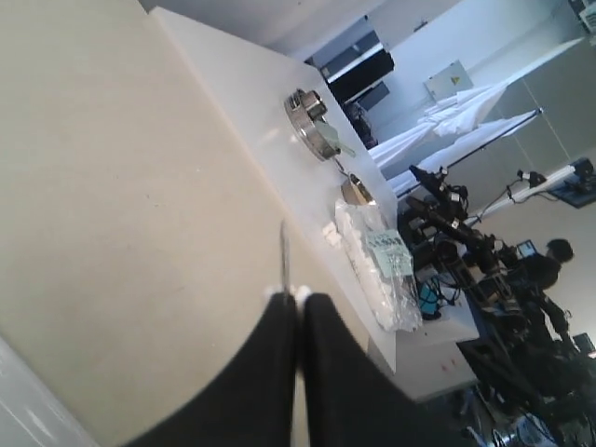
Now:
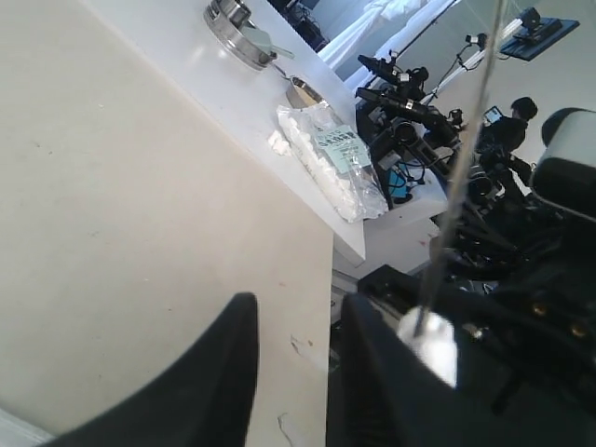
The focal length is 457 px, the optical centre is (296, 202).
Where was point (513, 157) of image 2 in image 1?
[547, 299]
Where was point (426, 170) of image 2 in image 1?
[459, 292]
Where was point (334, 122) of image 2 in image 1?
[383, 224]
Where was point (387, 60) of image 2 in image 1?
[437, 176]
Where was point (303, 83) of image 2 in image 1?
[358, 180]
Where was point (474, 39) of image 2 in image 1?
[526, 175]
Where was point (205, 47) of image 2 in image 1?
[280, 130]
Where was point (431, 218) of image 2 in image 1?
[458, 343]
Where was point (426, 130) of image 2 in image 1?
[467, 252]
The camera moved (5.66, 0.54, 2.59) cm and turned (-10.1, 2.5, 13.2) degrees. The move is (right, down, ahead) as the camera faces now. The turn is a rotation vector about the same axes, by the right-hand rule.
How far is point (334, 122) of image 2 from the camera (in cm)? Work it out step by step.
Match in image 1: (383, 224)
Lens distortion: small
Without the rotation = (383, 224) rotated by (10.1, -2.5, -13.2) degrees = (357, 126)
Disparity in x = 357 - 334 = 23 px
Pixels from centre = 357 - 296 = 61 px
Depth = (focal length * move right - pixels from centre * move ahead) / disparity = (457 * 5.66 - 61 * 2.59) / 23 = (2586.62 - 157.99) / 23 = 2428.63 / 23 = 105.6 cm
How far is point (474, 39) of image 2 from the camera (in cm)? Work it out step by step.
Match in image 1: (526, 175)
Lens distortion: small
Without the rotation = (526, 175) rotated by (10.1, -2.5, -13.2) degrees = (488, 43)
Disparity in x = 488 - 474 = 14 px
Pixels from centre = 488 - 296 = 192 px
Depth = (focal length * move right - pixels from centre * move ahead) / disparity = (457 * 5.66 - 192 * 2.59) / 14 = (2586.62 - 497.28) / 14 = 2089.34 / 14 = 149.2 cm
